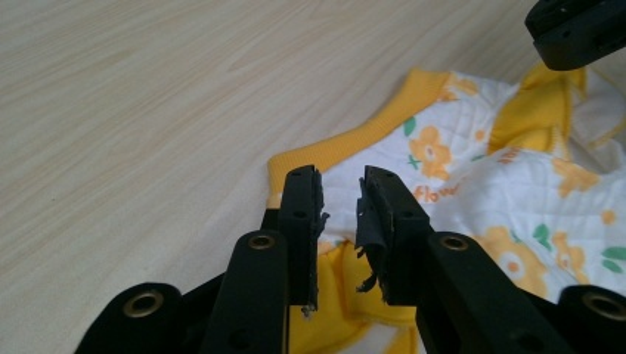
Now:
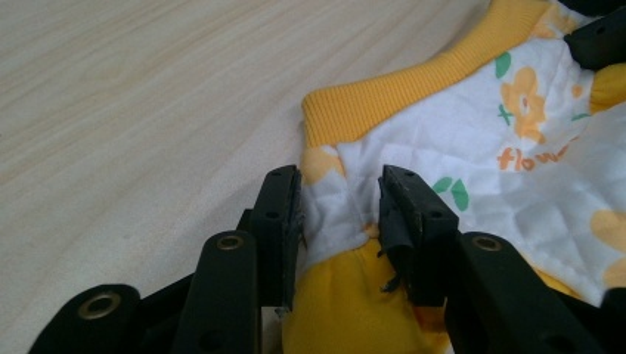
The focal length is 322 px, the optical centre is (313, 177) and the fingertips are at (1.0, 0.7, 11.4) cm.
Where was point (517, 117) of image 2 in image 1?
[424, 162]
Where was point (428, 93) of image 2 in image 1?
[355, 151]
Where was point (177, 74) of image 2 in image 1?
[178, 145]
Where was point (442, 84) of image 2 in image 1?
[366, 144]
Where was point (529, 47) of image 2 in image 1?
[430, 111]
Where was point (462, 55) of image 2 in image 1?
[383, 120]
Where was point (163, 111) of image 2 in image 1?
[168, 174]
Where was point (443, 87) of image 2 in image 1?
[366, 146]
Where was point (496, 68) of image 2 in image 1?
[405, 129]
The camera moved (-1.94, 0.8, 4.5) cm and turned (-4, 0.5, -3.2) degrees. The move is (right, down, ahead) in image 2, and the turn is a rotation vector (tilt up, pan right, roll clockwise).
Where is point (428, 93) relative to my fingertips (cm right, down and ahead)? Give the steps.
In image 1: (355, 151)
Lens distortion: small
Corrected for the turn = (355, 151) rotated by (4, -0.5, 3.2) degrees = (354, 131)
Parallax in x = 354 − 428 = -74 px
Pixels from centre = 354 − 313 = 41 px
Depth = (focal length × move right − pixels from centre × move ahead) / parallax = (322 × (-1.94) − 41 × 4.5) / (-74) = (-624.68 − 184.5) / (-74) = -809.18 / (-74) = 10.9 cm
Right of the camera = (x − centre x) × depth / focal length = (428 − 313) × 10.9 / 322 = 3.9 cm
Down from the camera = (y − centre y) × depth / focal length = (93 − 177) × 10.9 / 322 = -2.8 cm
From the fingertips = (right, down, depth) − fingertips = (3.9, -2.8, 10.9) − (1.0, 0.7, 11.4) = (2.9, -3.5, -0.5) cm
Between the fingers? no
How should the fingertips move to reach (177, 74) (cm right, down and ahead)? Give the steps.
In image 1: (178, 145)
Lens distortion: small
Corrected for the turn = (178, 145) rotated by (4, -0.5, 3.2) degrees = (176, 114)
Parallax in y = 114 − 74 = 40 px
Pixels from centre = 114 − 177 = -63 px
Depth = (focal length × move down − pixels from centre × move ahead) / parallax = (322 × 0.8 − (-63) × 4.5) / 40 = (257.6 − (-283.5)) / 40 = 541.1 / 40 = 13.5 cm
Right of the camera = (x − centre x) × depth / focal length = (177 − 313) × 13.5 / 322 = -5.7 cm
Down from the camera = (y − centre y) × depth / focal length = (74 − 177) × 13.5 / 322 = -4.3 cm
From the fingertips = (right, down, depth) − fingertips = (-5.7, -4.3, 13.5) − (1.0, 0.7, 11.4) = (-6.7, -5.0, 2.1) cm
Between the fingers? no
